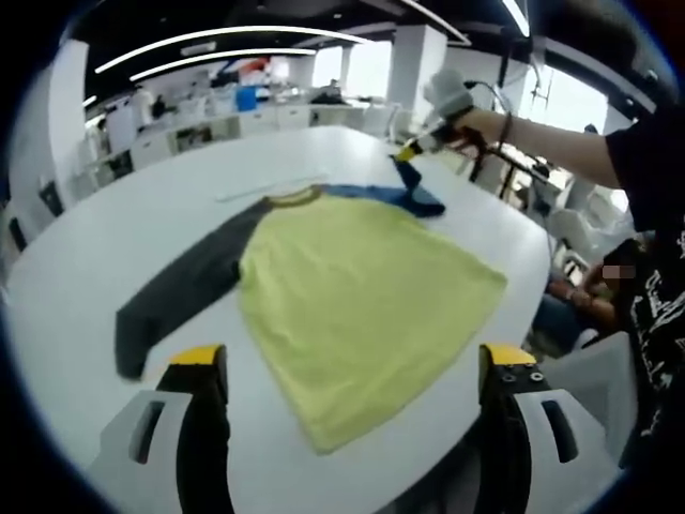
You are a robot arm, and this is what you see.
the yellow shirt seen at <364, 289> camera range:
292 mm
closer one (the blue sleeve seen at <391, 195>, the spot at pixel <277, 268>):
the spot at pixel <277, 268>
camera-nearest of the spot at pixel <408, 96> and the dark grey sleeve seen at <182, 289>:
the dark grey sleeve seen at <182, 289>
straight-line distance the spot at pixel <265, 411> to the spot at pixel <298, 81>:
6447 mm
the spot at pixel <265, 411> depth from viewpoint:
164 mm
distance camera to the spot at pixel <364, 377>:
204 mm
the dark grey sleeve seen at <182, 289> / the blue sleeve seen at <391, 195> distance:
449 mm
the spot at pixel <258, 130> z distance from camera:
1917 mm
